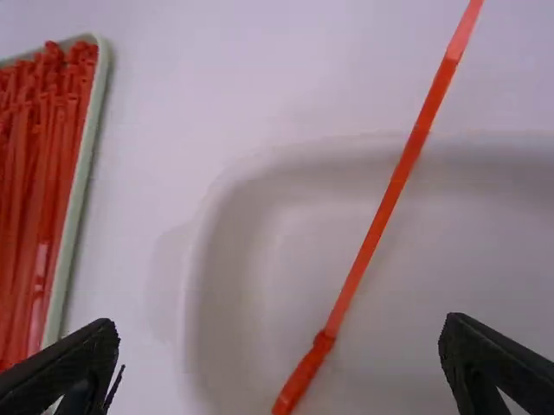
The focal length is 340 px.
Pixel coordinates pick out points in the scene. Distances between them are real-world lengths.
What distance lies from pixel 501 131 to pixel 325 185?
0.289ft

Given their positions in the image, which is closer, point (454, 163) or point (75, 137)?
point (454, 163)

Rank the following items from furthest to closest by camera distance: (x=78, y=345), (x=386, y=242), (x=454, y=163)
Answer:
1. (x=386, y=242)
2. (x=454, y=163)
3. (x=78, y=345)

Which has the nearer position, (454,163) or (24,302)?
(454,163)

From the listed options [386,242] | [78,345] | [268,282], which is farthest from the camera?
[268,282]

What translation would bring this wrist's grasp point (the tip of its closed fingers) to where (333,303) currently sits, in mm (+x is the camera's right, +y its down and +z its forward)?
(28, 13, 81)

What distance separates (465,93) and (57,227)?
298mm

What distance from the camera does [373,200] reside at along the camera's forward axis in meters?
0.18

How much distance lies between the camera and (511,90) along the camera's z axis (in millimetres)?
165

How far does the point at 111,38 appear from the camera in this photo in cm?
30.8

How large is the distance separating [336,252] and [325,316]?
34 millimetres

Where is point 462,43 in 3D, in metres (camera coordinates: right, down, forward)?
(0.098, -0.090, 0.179)

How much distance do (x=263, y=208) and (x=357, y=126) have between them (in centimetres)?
7.1

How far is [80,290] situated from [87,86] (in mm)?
169

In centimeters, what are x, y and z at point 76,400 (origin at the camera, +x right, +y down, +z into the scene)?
(-4.8, 4.6, 8.1)

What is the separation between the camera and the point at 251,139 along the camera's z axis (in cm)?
22.1

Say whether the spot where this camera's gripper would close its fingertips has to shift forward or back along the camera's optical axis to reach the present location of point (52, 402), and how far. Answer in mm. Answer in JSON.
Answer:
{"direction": "back", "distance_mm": 26}

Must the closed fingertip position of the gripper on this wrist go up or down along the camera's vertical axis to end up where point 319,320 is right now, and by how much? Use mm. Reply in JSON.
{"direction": "down", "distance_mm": 22}

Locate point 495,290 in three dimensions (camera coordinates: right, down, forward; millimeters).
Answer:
(96, 35, 148)

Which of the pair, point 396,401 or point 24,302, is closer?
point 396,401

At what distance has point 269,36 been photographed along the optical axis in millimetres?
233

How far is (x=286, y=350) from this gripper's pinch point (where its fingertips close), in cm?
9.4

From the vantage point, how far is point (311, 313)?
0.18 m

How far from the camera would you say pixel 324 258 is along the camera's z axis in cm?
18.3

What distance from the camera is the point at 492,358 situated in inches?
2.86

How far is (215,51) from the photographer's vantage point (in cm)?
25.1

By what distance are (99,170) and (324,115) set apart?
188 mm
